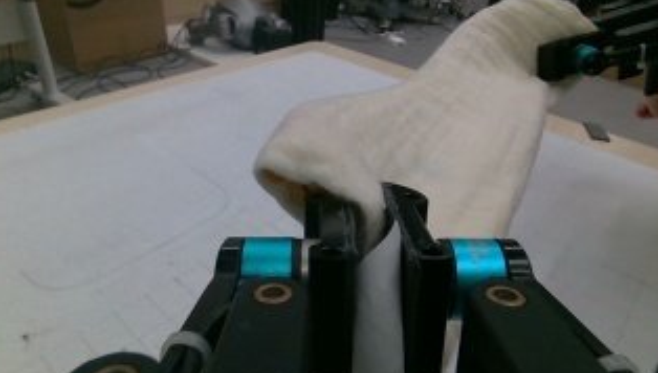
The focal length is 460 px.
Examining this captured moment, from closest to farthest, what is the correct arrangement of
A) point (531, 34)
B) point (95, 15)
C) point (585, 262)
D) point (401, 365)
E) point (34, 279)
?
point (401, 365) → point (34, 279) → point (531, 34) → point (585, 262) → point (95, 15)

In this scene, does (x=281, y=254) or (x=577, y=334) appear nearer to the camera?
(x=577, y=334)

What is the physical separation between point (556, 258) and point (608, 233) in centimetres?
6.6

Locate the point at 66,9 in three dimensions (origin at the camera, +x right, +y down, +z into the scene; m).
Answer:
(-1.177, -0.792, 1.999)

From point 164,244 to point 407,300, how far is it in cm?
24.6

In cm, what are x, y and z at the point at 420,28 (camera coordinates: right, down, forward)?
(68.8, -120.0, 349.4)

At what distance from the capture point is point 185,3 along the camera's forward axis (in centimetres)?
276.2

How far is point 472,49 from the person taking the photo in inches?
10.48

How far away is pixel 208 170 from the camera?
37.5 centimetres

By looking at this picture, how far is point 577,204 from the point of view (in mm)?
381

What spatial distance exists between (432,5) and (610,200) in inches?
145.59

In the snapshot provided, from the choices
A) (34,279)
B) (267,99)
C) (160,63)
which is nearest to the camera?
(34,279)

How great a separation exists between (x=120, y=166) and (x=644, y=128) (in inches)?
98.55

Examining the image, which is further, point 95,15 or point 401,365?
point 95,15

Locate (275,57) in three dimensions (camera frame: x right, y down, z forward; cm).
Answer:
(-7.6, -18.3, 64.7)

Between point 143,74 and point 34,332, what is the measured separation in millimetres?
2235

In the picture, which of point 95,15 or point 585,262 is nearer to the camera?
point 585,262

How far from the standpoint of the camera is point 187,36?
2.60 meters

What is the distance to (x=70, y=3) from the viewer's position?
200.3 cm

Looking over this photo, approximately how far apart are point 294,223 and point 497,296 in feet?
0.86

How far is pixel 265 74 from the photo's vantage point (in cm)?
57.6

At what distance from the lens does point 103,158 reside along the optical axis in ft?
1.24

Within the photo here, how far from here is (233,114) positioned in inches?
18.55
